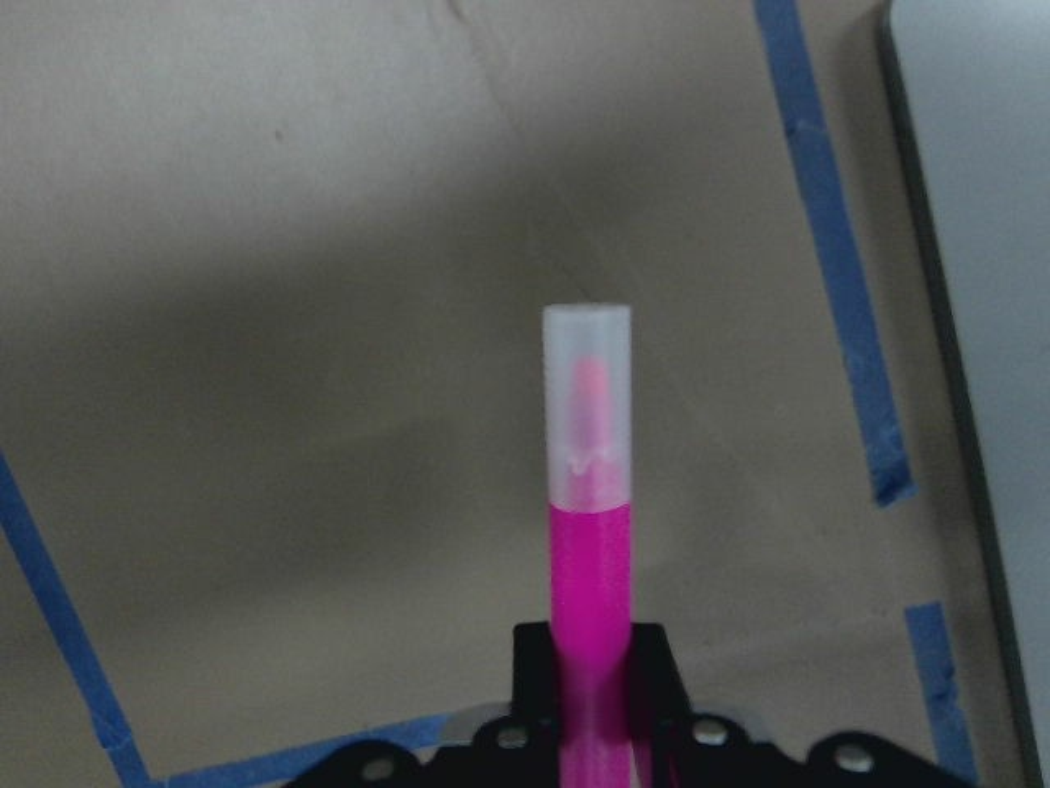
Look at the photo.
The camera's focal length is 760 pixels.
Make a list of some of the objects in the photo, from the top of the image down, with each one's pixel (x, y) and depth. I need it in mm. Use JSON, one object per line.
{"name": "gray laptop", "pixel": [968, 81], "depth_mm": 175}
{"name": "blue tape", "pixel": [794, 86], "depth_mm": 185}
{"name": "blue tape", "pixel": [926, 624], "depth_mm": 209}
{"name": "blue tape", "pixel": [110, 726], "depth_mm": 233}

